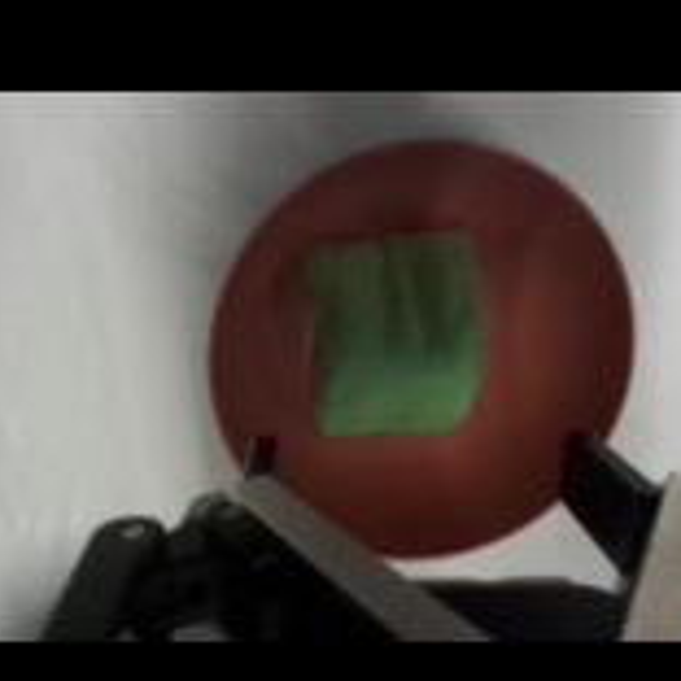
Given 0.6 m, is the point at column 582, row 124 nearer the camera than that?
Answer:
yes
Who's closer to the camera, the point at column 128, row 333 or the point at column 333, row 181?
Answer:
the point at column 333, row 181
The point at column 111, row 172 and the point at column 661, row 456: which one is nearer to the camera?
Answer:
the point at column 111, row 172
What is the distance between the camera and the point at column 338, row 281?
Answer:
approx. 0.251 m
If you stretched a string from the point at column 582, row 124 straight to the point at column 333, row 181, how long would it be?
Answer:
approx. 0.137 m
